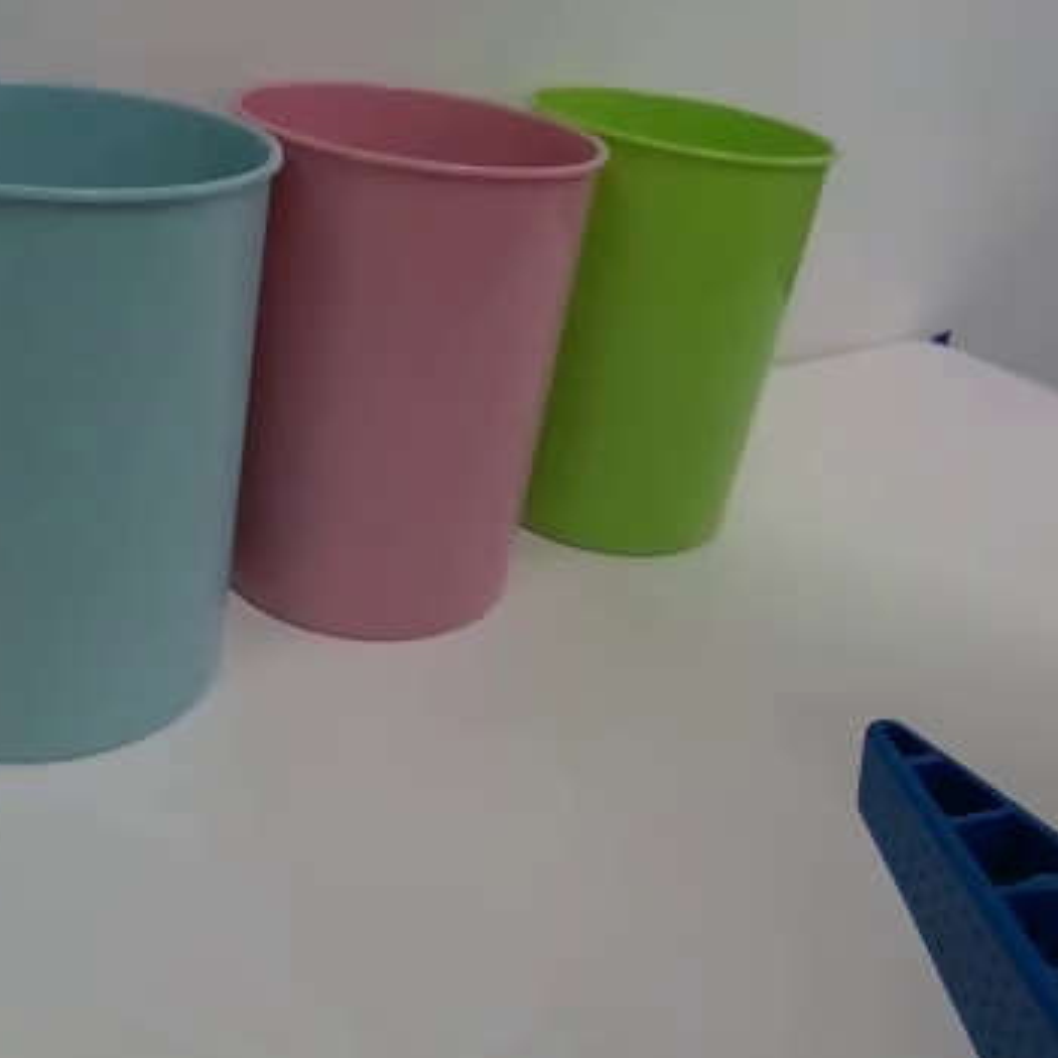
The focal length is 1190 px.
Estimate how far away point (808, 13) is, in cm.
77.7
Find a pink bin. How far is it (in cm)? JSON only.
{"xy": [412, 300], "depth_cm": 46.7}
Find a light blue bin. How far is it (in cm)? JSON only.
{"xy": [34, 370], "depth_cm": 37.1}
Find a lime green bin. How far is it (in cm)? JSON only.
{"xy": [690, 261], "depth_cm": 57.0}
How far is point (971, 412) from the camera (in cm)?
92.3
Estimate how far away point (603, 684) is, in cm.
53.8
